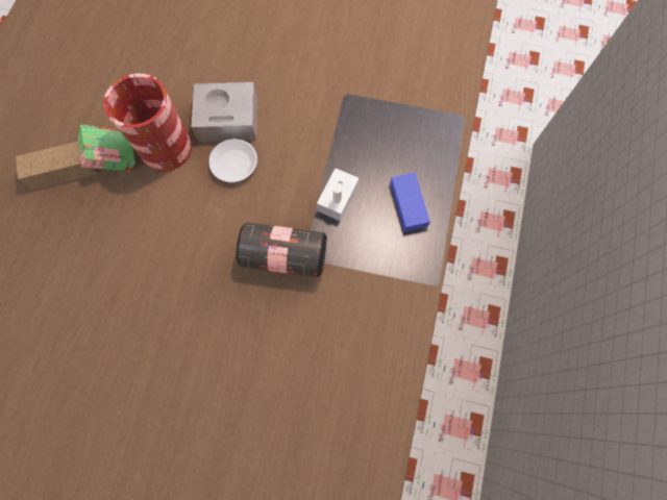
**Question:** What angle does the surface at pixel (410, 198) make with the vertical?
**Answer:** 90°

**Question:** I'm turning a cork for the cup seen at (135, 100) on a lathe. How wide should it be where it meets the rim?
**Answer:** 3 inches

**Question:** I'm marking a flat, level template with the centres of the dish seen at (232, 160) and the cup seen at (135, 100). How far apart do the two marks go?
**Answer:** 5 inches

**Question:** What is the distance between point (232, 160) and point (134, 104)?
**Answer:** 6 inches

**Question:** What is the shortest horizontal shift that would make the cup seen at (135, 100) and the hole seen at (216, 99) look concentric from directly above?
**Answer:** 4 inches

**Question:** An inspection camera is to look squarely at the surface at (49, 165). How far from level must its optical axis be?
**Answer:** 88°

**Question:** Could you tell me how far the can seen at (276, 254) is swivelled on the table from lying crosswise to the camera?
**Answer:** 8°

